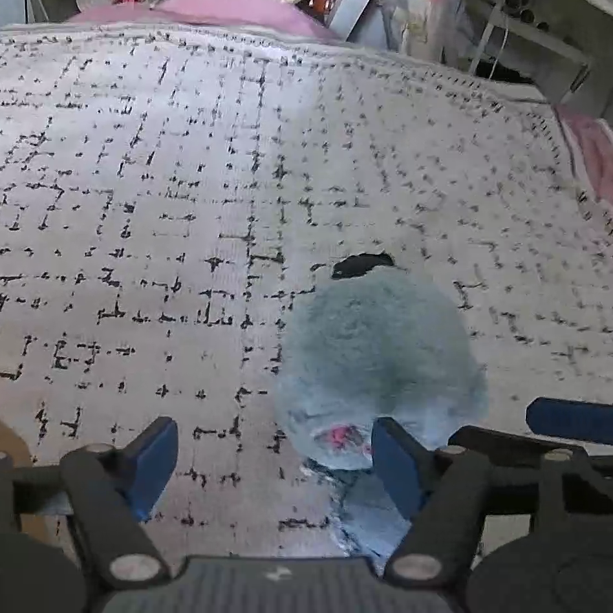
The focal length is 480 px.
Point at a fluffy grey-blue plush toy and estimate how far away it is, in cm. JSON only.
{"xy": [373, 345], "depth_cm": 17.5}
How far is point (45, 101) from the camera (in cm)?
37.3
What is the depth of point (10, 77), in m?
0.386
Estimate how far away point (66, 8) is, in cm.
59.0
